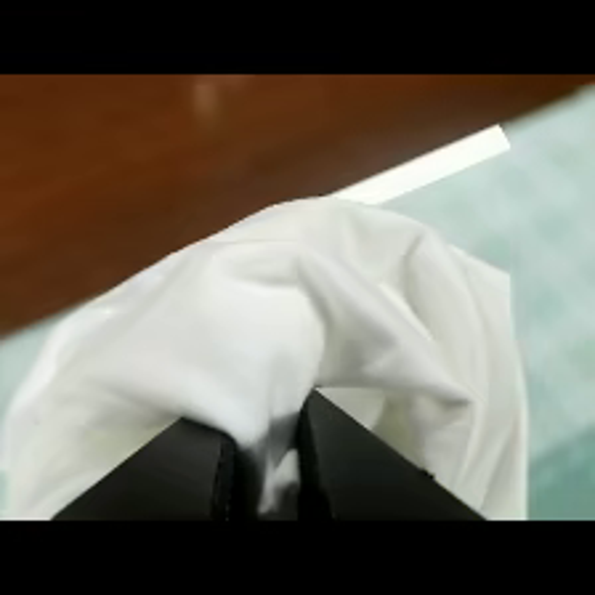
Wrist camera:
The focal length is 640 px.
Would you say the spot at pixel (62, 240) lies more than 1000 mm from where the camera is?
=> No.
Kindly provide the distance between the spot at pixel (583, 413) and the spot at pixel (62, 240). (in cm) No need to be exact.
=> 58 cm.
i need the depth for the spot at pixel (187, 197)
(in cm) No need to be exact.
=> 76 cm.
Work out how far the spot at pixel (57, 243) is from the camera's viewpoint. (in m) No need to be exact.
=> 0.73 m.
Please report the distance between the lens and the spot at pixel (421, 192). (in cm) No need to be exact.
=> 74 cm.
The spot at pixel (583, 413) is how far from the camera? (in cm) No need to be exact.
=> 60 cm.
